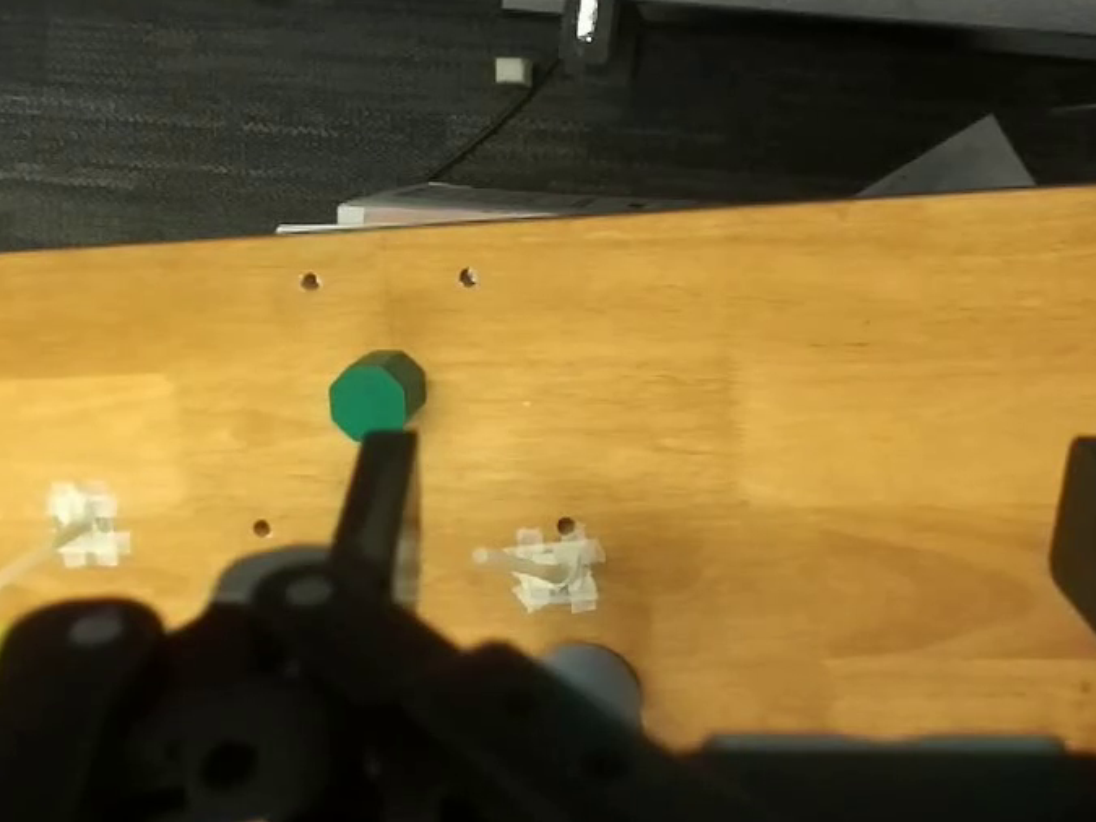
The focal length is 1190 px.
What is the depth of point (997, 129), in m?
1.215
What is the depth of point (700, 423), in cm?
56.8
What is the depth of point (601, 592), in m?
0.591
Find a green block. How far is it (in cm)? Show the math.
Position in the image: (380, 385)
Edge pixels: (330, 406), (424, 380)
Apparent size = sqrt((424 - 330)**2 + (406 - 380)**2) = 98 px
Real size ~ 4.6 cm
Depth = focal length * real size / apparent size = 1190 * 4.6 / 98 = 55.9 cm
